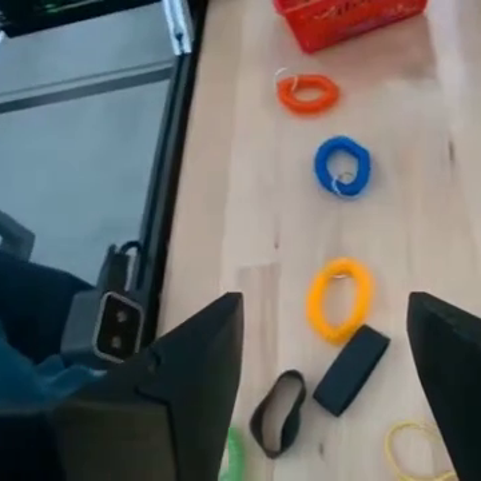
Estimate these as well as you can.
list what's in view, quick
coil bands, black bands, thin yellow band, red basket, gripper fingers, camera-like device, wooden table
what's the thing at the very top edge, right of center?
It's part of a red plastic basket or bin.
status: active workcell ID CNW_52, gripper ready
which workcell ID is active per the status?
The active workcell ID is CNW_52.
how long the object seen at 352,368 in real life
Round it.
close to 0.06 m
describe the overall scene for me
A light wooden tabletop has several colored coil bands and black bands laid out on it, with part of a red container at the top. Dark gripper fingers reach in from the bottom, and a dark-framed panel and a small camera-like device are on the left.
